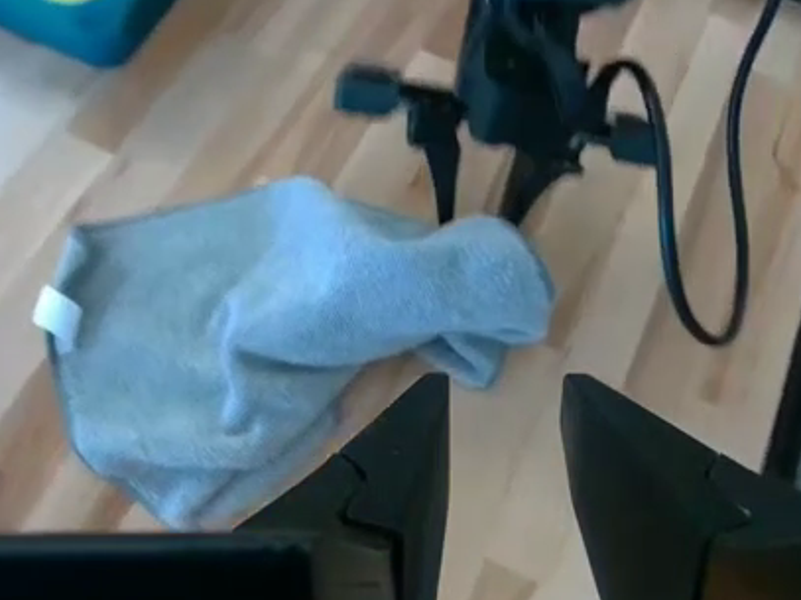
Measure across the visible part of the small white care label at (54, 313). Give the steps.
Actual span ≈ 2.8 cm
Edges: (39, 298), (75, 334)
Span in pixels = √((75 - 39)² + (334 - 298)²) = 51 px
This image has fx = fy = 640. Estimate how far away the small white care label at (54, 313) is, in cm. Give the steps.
Distance from the camera = focal length · actual span / span in pixels = 640 · 2.8 / 51 = 35.1 cm
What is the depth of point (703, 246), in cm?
42.6
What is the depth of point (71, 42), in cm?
40.3
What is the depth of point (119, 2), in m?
0.389
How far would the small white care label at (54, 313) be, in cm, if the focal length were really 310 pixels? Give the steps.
Distance from the camera = focal length · actual span / span in pixels = 310 · 2.8 / 51 = 17.0 cm
